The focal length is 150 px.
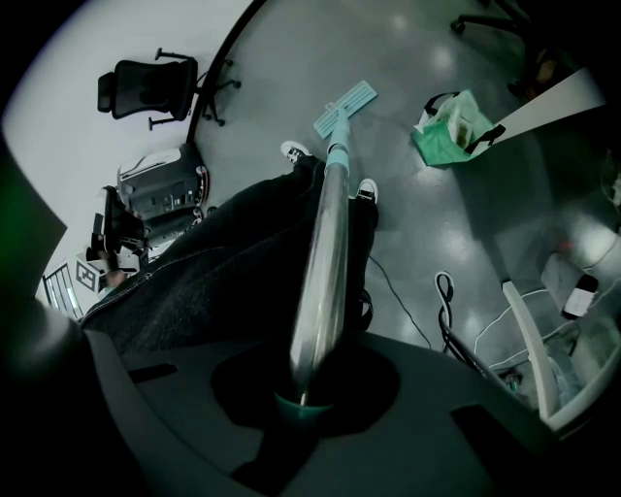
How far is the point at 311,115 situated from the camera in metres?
0.686

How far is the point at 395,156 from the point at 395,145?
57 millimetres

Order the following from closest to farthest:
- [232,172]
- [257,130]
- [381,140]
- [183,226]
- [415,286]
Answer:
1. [381,140]
2. [415,286]
3. [257,130]
4. [232,172]
5. [183,226]

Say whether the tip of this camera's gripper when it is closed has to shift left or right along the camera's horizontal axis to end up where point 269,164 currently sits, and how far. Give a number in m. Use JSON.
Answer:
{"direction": "left", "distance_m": 0.305}

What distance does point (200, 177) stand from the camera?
146.8 centimetres

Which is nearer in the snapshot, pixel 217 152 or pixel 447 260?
pixel 447 260

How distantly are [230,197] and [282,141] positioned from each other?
2.992ft

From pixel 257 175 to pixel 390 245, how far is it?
1104mm

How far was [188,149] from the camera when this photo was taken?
1407 mm

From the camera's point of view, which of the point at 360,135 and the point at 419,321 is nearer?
the point at 360,135

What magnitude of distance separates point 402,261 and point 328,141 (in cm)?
78.3

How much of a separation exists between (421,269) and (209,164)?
231.1cm

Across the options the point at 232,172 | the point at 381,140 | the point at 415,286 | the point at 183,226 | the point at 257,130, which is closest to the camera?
the point at 381,140

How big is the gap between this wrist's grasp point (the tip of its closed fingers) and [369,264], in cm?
82.4

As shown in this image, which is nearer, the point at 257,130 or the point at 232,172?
the point at 257,130

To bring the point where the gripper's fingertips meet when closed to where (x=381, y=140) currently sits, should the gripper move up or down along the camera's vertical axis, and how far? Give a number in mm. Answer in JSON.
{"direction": "up", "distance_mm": 580}

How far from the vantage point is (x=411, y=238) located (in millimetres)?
666

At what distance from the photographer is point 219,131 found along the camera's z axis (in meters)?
1.131

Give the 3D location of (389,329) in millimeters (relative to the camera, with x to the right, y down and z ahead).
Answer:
(572, 587, 920)

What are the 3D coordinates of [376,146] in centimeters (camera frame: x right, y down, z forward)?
(32.2, -50.5, 59.8)

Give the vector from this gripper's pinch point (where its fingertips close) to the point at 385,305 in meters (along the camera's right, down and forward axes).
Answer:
(0.501, 0.319, 0.771)

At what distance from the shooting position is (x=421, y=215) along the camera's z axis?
60.5 cm

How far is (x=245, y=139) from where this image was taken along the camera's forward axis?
100.1cm

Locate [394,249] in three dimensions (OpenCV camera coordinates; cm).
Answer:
(45.5, 0.4, 73.9)

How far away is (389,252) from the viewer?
76.1 centimetres

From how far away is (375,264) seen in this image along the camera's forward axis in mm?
825

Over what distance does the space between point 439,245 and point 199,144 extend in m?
2.668
